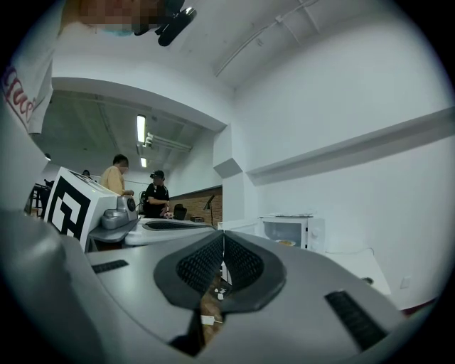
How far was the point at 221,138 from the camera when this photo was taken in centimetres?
146.6

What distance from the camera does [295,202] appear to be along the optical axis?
91.4 cm

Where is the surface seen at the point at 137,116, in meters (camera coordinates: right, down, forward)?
(-2.148, -1.518, 1.870)

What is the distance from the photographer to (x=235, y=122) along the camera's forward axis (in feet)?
4.573

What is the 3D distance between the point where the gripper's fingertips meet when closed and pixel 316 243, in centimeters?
67.9

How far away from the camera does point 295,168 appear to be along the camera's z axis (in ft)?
3.145

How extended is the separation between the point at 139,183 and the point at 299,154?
674.1 centimetres

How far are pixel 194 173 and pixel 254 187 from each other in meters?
1.926

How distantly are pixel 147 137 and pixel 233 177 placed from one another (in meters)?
3.049

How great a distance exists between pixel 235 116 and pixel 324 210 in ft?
5.605

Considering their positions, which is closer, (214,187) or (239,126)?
(239,126)

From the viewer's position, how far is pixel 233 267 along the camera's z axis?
0.287ft

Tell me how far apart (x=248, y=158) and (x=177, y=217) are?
8.723ft

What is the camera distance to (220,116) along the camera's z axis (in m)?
1.369

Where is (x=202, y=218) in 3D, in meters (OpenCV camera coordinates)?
(-0.552, 0.842, 2.245)

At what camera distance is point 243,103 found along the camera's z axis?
1.480 meters

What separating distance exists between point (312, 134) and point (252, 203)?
0.929 meters

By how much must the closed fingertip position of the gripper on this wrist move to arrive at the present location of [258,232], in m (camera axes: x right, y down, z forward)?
(0.236, 0.337, 0.626)

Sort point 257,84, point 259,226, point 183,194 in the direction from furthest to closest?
point 183,194 > point 257,84 > point 259,226

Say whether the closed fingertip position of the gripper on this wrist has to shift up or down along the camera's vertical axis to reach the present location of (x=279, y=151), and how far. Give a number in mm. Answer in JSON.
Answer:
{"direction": "up", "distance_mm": 323}

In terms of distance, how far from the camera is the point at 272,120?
1045 mm

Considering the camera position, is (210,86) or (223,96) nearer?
(210,86)

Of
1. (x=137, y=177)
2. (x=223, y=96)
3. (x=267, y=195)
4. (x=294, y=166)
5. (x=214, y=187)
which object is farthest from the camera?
(x=137, y=177)

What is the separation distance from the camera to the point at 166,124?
273.8 cm

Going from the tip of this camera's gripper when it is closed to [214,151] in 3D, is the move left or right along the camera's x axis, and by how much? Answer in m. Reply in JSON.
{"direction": "left", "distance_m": 0.190}

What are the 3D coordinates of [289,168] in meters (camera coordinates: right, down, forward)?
(0.626, -0.116, 1.005)

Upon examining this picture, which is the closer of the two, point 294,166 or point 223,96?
point 294,166
